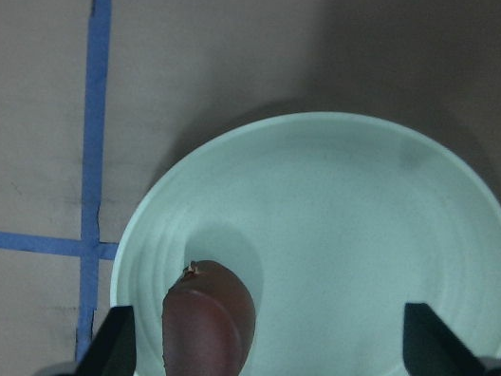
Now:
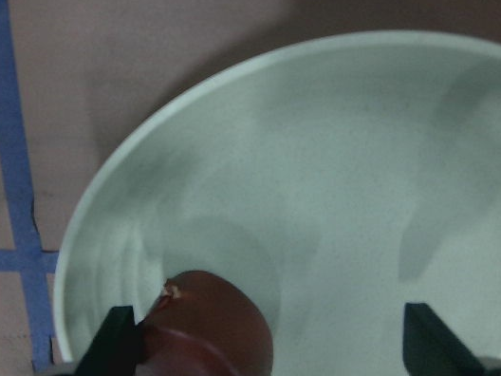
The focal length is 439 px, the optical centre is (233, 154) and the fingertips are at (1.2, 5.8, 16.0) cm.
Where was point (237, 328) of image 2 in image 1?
[233, 296]
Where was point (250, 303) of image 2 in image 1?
[244, 286]
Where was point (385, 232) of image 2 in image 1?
[337, 242]
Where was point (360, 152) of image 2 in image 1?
[321, 186]
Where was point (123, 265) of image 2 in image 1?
[157, 254]
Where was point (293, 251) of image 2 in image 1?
[274, 252]
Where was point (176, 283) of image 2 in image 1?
[196, 264]
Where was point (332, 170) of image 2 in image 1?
[302, 196]
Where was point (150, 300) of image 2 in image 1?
[171, 282]
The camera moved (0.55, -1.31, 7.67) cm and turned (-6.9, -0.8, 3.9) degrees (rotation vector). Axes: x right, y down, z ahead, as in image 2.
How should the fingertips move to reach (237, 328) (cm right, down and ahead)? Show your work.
Same point in image 1: (233, 296)
Lens distortion: small
Corrected for the turn = (233, 296) rotated by (6.9, 0.8, -3.9) degrees = (247, 239)
Parallax in y = 239 - 328 = -89 px
Pixels from centre = 239 - 154 = 85 px
Depth = (focal length * move down - pixels from centre * move ahead) / parallax = (439 * (-1.31) - 85 * 7.67) / (-89) = (-575.09 - 651.95) / (-89) = -1227.04 / (-89) = 13.8 cm
Right of the camera = (x - centre x) * depth / focal length = (237 - 233) * 13.8 / 439 = 0.1 cm
Down from the camera = (y - centre y) * depth / focal length = (328 - 154) * 13.8 / 439 = 5.5 cm
From the fingertips = (right, down, depth) - fingertips = (0.1, 5.5, 13.8) - (1.2, 5.8, 16.0) = (-1.1, -0.3, -2.2) cm
Between the fingers? yes
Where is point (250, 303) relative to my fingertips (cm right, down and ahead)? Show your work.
Same point in image 1: (244, 286)
Lens distortion: small
Corrected for the turn = (244, 286) rotated by (6.9, 0.8, -3.9) degrees = (257, 229)
Parallax in y = 229 - 303 = -74 px
Pixels from centre = 229 - 154 = 75 px
Depth = (focal length * move down - pixels from centre * move ahead) / parallax = (439 * (-1.31) - 75 * 7.67) / (-74) = (-575.09 - 575.25) / (-74) = -1150.34 / (-74) = 15.5 cm
Right of the camera = (x - centre x) * depth / focal length = (250 - 233) * 15.5 / 439 = 0.6 cm
Down from the camera = (y - centre y) * depth / focal length = (303 - 154) * 15.5 / 439 = 5.3 cm
From the fingertips = (right, down, depth) - fingertips = (0.6, 5.3, 15.5) - (1.2, 5.8, 16.0) = (-0.6, -0.5, -0.5) cm
Between the fingers? yes
